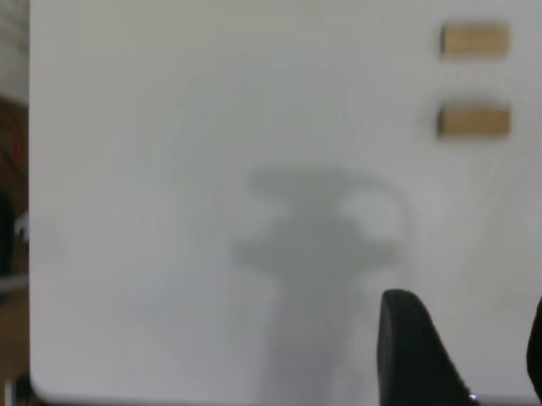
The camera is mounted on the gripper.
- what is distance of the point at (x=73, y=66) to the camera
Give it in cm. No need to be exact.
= 58
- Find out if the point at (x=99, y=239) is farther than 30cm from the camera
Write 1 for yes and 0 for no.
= 1
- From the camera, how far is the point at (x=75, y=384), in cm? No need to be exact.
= 57
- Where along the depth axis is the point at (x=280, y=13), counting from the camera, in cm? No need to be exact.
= 55
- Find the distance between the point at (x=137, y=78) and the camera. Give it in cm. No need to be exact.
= 57
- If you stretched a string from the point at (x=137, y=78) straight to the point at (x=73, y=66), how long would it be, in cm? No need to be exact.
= 8
